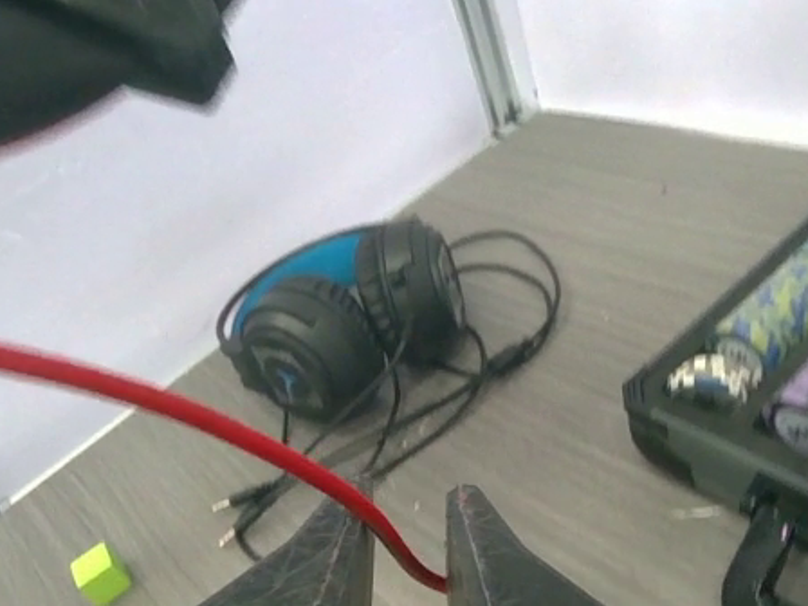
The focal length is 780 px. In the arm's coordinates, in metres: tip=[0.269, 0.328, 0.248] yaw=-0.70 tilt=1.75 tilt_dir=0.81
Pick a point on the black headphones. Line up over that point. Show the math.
Black headphones: pixel (311, 338)
Going straight down, the gripper lands: below the image
Gap right in the image ≈ -0.114 m
Gap up in the image ≈ 0.299 m
Image right, in the arm's axes = (cos(yaw), sin(yaw)) = (cos(-0.70), sin(-0.70)) = (0.765, -0.644)
Image up, in the arm's axes = (-sin(yaw), cos(yaw)) = (0.644, 0.765)
Move = gap right × image right + gap up × image up = -0.114 × (0.765, -0.644) + 0.299 × (0.644, 0.765) = (0.105, 0.302) m
Target = tip + move = (0.269, 0.328) + (0.105, 0.302) = (0.374, 0.630) m
Length of the move = √(0.105² + 0.302²) = 0.320 m
Lined up before the move (within 0.02 m)? 0.320 ≥ 0.02, so no
